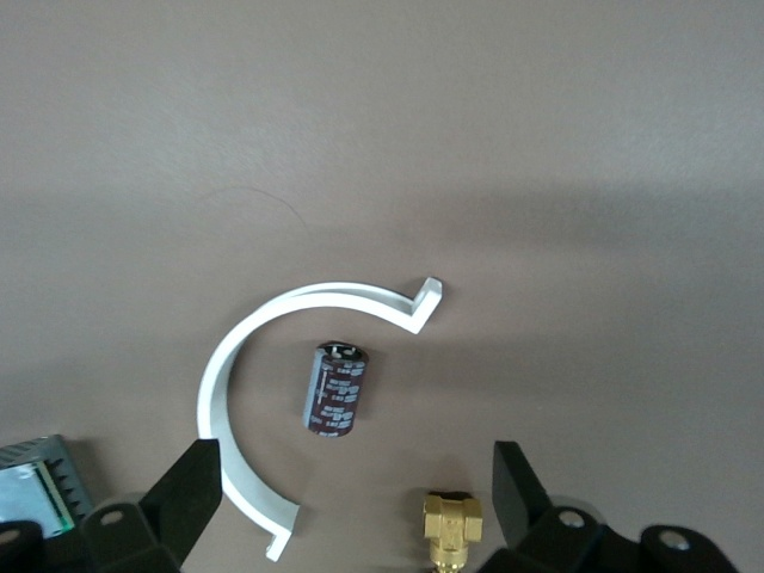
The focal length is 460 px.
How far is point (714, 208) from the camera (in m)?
0.245
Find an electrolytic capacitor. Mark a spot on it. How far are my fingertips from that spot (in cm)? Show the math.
Where the fingertips would meet: at (356, 466), depth ≈ 16.4 cm
Electrolytic capacitor: at (337, 389), depth ≈ 25.0 cm
Forward = object depth − fingertip depth = 25.0 − 16.4 = 8.6 cm
Right of the fingertips ≈ -1.6 cm
Down from the fingertips ≈ -0.9 cm
Total distance = √(forward² + right² + down²) = √(8.6² + (-1.6)² + (-0.9)²) = 8.8 cm
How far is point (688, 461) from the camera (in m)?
0.279
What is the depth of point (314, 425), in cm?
25.7
